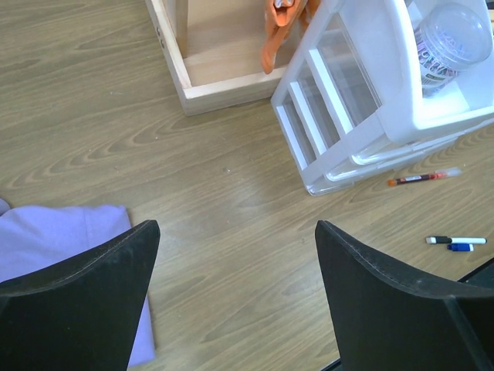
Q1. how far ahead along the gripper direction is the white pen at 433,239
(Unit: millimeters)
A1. about 160 millimeters

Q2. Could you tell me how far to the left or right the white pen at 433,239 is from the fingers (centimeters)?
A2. right 29.7 centimeters

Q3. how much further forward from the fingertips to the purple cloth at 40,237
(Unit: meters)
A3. about 0.090 meters

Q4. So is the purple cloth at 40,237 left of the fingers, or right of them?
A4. left

